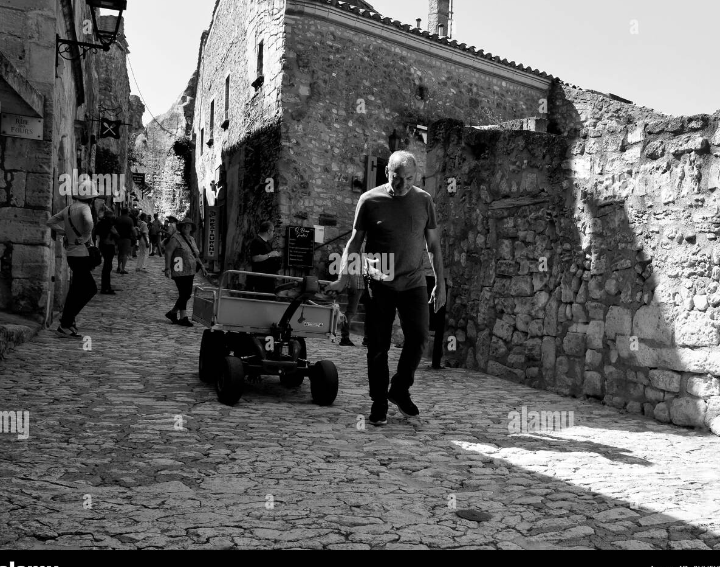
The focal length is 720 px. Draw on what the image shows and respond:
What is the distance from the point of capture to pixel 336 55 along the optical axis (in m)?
15.0

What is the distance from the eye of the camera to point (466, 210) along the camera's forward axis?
8353 millimetres

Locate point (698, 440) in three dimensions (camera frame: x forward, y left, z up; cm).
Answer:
(484, -230, -107)

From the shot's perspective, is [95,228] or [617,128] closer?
[617,128]

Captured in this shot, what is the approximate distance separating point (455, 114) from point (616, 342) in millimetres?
11503

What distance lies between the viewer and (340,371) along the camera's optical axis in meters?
7.56

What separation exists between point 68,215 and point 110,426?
14.9 ft

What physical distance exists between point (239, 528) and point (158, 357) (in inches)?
203

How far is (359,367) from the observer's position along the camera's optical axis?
800 centimetres

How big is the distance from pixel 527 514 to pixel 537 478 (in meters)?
0.66

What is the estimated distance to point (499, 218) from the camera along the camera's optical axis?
7804 mm

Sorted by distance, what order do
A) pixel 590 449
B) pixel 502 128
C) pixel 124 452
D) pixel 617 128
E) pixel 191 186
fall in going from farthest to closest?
pixel 191 186 → pixel 502 128 → pixel 617 128 → pixel 590 449 → pixel 124 452

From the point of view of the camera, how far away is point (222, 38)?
2081cm

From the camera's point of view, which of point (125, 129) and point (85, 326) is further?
point (125, 129)

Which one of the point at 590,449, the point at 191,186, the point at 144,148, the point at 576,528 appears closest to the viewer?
the point at 576,528

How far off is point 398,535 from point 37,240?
7203 mm

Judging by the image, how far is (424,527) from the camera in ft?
9.32

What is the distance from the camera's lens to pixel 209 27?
2387 cm

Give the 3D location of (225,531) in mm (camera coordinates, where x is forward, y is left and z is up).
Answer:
(2661, 503, -924)

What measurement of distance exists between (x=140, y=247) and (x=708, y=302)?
49.9ft

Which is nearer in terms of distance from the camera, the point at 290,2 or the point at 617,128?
the point at 617,128

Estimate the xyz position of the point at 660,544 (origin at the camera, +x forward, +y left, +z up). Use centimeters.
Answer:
(274, -116, -101)

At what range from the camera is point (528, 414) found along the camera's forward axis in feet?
18.5
